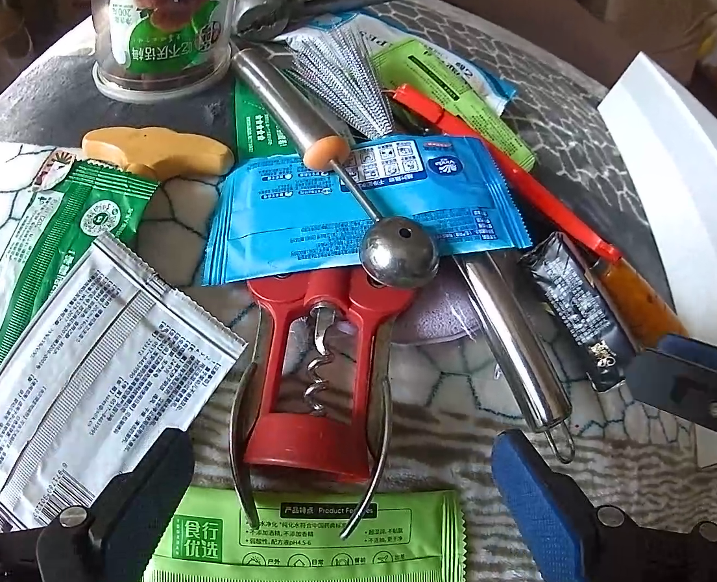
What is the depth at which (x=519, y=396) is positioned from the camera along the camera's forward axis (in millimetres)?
135

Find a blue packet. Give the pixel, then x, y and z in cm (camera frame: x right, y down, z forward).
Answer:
[296,220], at (-2.3, -2.7, 14.9)

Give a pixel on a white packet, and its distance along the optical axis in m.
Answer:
[85, 373], 0.107 m

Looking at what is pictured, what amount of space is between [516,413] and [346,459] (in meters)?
0.093

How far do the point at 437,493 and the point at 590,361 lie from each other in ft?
0.292

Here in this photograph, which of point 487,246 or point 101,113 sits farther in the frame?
point 101,113

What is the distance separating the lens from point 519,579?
124 millimetres

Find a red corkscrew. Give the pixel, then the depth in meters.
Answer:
[318, 352], 0.131 meters

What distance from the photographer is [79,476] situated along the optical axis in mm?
94

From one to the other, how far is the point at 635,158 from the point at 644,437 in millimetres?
282

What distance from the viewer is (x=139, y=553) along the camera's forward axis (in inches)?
2.57

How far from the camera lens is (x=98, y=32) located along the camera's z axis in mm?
147

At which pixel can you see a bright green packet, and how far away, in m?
[294,581], 0.103 m

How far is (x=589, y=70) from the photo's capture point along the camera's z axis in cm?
80.7

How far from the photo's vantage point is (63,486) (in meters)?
0.091

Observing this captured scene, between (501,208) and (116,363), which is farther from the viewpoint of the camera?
(501,208)

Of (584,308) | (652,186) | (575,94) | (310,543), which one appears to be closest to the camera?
(310,543)

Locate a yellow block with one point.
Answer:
(157,149)

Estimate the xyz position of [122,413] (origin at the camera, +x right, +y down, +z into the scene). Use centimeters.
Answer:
(-7.6, 3.8, 10.8)

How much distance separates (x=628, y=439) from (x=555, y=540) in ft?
0.505

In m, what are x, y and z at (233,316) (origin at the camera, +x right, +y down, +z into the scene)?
(-0.046, 0.009, 0.143)

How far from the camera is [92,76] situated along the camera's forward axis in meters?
0.183

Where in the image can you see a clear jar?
[164, 23]
